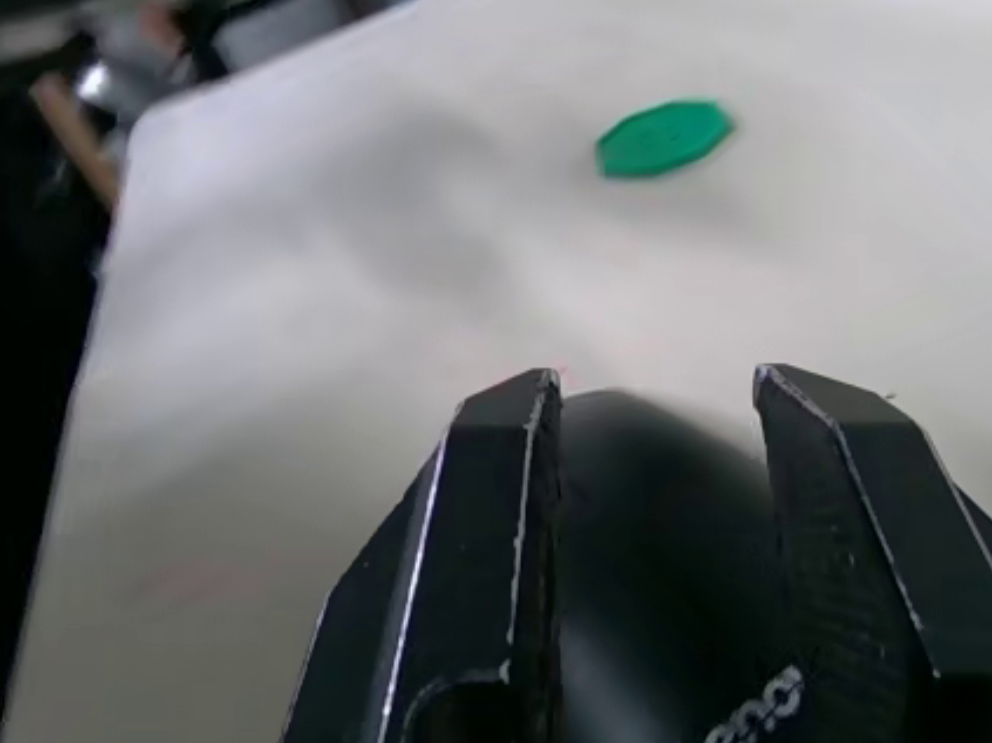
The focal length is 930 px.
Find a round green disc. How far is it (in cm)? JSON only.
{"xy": [664, 137], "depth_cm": 35.3}
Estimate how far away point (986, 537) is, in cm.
6.7
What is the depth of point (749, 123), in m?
0.352
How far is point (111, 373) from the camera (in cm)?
35.2
